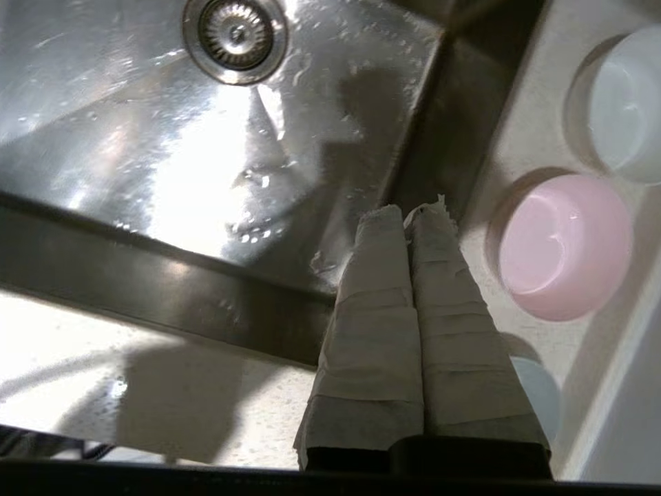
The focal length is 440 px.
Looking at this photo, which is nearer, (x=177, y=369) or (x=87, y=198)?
(x=177, y=369)

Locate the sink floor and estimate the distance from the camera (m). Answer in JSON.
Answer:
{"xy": [125, 138], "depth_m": 0.521}

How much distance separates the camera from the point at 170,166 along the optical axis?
531 millimetres

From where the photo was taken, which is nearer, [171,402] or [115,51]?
[171,402]

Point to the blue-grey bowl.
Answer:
[538, 393]

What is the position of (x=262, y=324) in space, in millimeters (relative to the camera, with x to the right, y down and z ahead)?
(-66, 75, 442)

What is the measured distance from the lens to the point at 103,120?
0.515 m

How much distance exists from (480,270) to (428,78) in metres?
0.286

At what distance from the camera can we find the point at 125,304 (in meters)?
0.380

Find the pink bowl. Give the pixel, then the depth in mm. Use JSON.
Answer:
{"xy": [564, 247], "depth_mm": 385}

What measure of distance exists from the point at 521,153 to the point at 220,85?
351 millimetres

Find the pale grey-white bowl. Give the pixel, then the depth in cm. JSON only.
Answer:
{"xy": [648, 103], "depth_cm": 36.9}

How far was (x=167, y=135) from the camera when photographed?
0.527 meters

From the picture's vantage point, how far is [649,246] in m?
0.380

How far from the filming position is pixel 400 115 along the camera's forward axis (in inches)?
21.85

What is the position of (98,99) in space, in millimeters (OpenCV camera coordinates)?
(-259, -167, 512)

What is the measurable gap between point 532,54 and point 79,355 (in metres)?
0.433

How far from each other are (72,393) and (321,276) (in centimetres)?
30.0

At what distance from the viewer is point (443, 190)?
42.7cm

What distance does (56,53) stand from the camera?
49.9 cm

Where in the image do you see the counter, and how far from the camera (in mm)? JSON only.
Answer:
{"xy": [524, 158], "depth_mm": 368}
